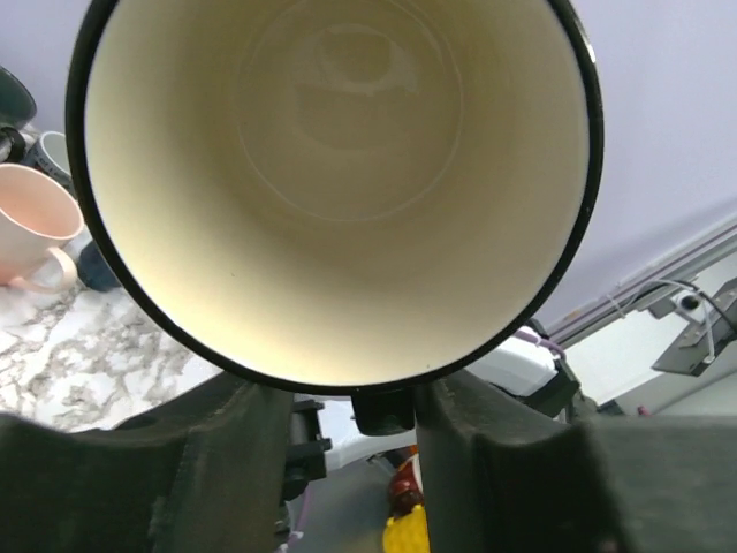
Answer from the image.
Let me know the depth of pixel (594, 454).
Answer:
roughly 0.034 m
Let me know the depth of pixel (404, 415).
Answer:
roughly 0.120 m
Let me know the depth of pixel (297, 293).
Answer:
roughly 0.116 m
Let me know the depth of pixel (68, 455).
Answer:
roughly 0.040 m
